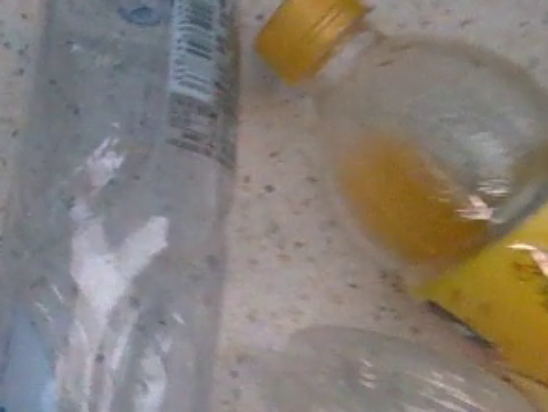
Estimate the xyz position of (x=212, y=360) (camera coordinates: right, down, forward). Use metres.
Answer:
(-0.014, 0.036, 0.168)

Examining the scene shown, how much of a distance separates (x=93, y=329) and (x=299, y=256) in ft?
0.274

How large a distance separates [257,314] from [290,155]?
0.052m

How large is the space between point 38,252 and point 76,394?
33 millimetres

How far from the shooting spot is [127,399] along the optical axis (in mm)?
158

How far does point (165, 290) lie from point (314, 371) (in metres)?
0.041

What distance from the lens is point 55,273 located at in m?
0.161

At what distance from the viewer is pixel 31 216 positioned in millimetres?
167

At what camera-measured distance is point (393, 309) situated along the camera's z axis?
0.233 m

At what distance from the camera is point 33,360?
0.157 metres

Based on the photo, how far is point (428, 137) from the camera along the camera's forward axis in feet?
0.634

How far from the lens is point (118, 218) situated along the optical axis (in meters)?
0.162

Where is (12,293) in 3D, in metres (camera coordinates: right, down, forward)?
(-0.060, 0.020, 0.163)

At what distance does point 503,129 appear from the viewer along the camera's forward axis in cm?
19.1

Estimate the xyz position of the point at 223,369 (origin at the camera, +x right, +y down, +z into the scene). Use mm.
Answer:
(-15, 47, 210)

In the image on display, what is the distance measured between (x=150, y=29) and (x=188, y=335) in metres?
0.072

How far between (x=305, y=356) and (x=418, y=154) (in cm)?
5.9

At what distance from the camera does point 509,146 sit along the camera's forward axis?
0.191 meters
